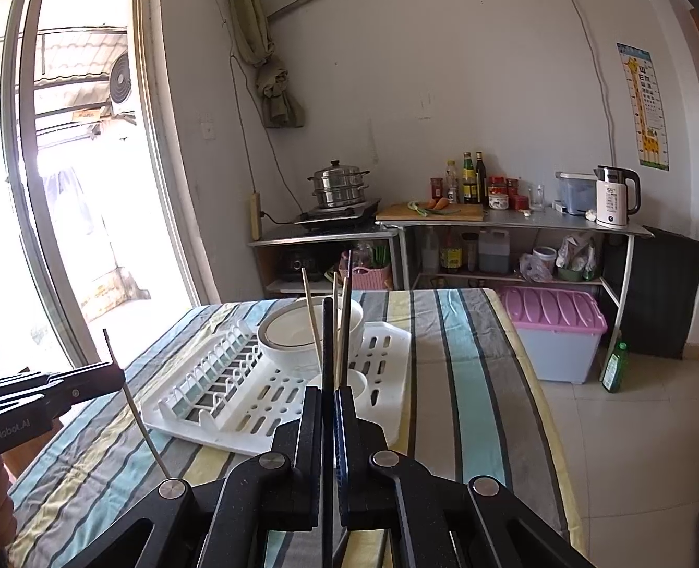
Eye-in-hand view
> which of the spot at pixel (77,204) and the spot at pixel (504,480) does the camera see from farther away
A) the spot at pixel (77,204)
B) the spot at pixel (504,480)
A
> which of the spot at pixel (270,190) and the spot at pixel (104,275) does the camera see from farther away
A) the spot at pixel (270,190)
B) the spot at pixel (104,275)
B
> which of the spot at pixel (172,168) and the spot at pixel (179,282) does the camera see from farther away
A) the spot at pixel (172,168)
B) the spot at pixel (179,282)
B
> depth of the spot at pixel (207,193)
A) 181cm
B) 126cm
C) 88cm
B
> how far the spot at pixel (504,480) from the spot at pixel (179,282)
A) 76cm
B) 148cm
B
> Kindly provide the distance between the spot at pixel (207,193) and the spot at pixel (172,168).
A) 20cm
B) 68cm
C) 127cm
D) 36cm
A
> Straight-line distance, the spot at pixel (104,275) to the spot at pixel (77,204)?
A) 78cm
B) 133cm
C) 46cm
B
